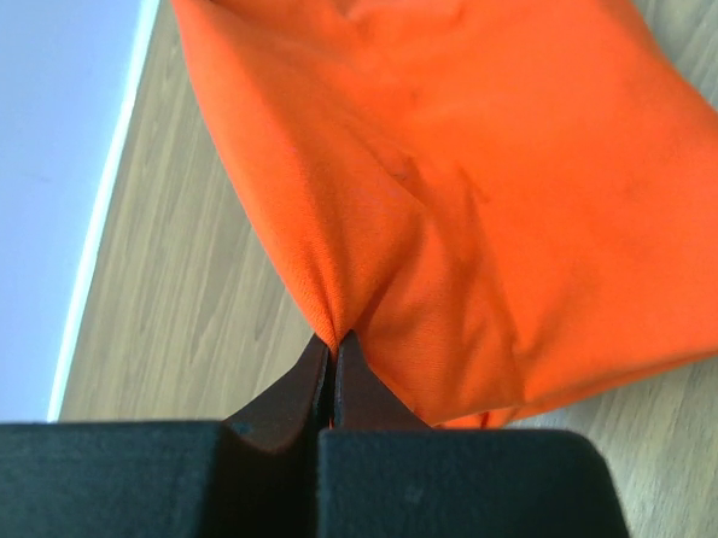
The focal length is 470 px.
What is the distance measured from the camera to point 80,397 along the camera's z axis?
527mm

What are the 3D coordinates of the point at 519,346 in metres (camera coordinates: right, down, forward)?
(0.063, 0.031, 0.184)

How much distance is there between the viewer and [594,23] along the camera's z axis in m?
0.199

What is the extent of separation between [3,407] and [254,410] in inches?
25.17

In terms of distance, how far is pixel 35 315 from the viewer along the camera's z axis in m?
0.558

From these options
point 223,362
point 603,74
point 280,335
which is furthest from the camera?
point 223,362

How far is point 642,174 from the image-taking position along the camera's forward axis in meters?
0.185

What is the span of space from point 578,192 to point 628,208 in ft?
0.064

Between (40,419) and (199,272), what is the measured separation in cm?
37.2

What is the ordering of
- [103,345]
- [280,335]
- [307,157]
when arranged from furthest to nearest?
[103,345]
[280,335]
[307,157]

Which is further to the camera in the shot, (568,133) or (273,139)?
(568,133)

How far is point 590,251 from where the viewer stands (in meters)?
0.190

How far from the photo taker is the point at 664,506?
18.8 centimetres

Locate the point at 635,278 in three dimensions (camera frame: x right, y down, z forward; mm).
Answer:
(107, 4, 182)

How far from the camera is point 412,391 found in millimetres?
152

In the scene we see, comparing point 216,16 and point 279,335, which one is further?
point 279,335

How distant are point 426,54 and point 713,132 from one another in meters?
0.123

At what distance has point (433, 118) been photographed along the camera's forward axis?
0.714ft

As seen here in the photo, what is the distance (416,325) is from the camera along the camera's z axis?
0.155 metres

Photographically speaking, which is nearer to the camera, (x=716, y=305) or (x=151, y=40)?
(x=716, y=305)

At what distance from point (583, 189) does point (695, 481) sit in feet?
0.407

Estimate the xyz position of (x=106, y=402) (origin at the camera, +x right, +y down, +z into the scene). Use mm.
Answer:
(-265, 140, 488)

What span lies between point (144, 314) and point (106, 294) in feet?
0.293
